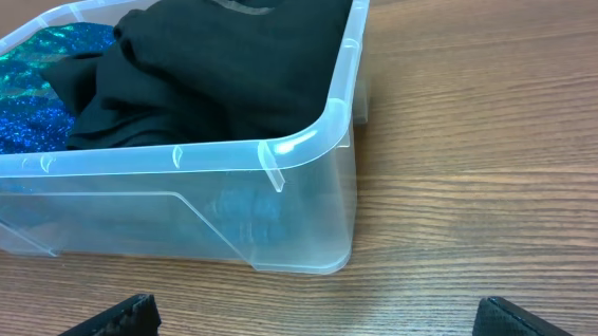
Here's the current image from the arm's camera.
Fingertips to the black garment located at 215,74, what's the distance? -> 153 mm
